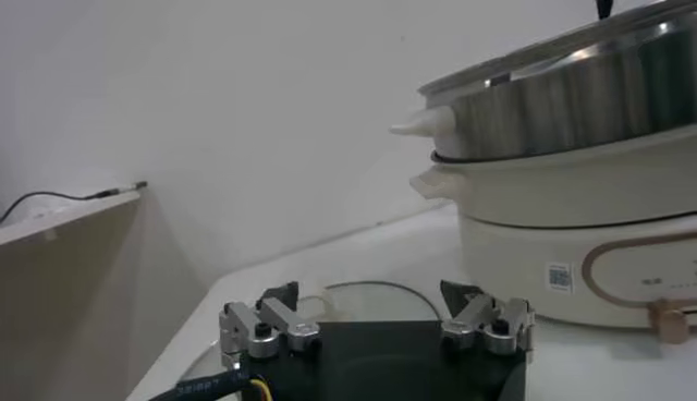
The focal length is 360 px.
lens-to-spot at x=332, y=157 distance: 68.1 centimeters
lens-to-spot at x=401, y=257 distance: 52.8 centimeters
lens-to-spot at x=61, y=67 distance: 63.1 centimeters
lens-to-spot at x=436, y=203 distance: 70.6 centimeters
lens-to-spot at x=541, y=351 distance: 27.0 centimeters
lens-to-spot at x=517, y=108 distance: 24.9 centimeters
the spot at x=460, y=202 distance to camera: 32.9 centimeters
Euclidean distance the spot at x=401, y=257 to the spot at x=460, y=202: 21.7 centimeters
